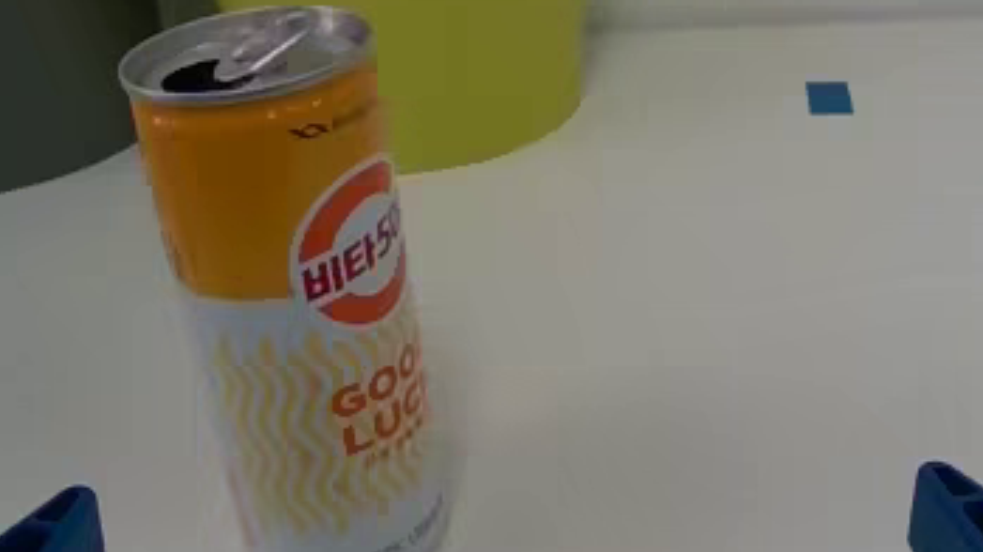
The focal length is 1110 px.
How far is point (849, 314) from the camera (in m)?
0.350
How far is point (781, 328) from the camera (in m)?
0.347
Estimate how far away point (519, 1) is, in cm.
45.6
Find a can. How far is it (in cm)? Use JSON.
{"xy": [271, 176], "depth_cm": 21.0}
